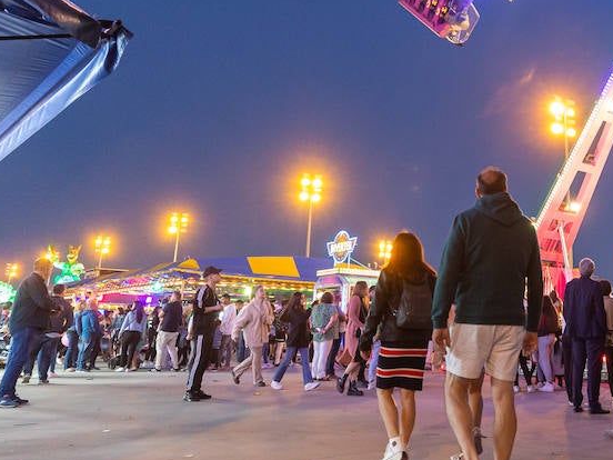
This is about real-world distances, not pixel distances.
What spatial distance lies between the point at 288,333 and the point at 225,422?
591cm

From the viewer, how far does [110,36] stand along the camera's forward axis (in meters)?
5.29

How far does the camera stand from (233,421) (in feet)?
28.7

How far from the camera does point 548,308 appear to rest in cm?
1298

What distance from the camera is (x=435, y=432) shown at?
7535mm

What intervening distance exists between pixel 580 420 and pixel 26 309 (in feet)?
26.8

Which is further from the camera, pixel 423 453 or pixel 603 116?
pixel 603 116

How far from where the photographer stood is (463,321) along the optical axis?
14.3ft

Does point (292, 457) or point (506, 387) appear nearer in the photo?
point (506, 387)

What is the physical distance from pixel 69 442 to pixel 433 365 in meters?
13.4

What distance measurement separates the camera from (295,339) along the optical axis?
14.4 m

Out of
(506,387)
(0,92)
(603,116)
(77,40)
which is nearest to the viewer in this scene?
(506,387)

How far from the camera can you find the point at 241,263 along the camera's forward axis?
1303 inches

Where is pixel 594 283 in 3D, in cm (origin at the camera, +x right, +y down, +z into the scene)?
(383, 75, 868)

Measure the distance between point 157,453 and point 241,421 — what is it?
87.5 inches

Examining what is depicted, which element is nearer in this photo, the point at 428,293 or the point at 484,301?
the point at 484,301

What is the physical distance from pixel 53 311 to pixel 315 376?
5220 mm

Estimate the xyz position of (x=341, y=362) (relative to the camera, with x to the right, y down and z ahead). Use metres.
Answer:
(0.80, 2.47, 13.66)

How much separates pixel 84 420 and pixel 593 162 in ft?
95.3

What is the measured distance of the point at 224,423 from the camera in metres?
8.54

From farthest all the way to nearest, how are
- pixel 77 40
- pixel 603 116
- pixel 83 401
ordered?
pixel 603 116
pixel 83 401
pixel 77 40

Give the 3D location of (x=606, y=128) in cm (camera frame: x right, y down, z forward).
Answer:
(1494, -496, 3169)

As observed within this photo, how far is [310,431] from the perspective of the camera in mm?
7709
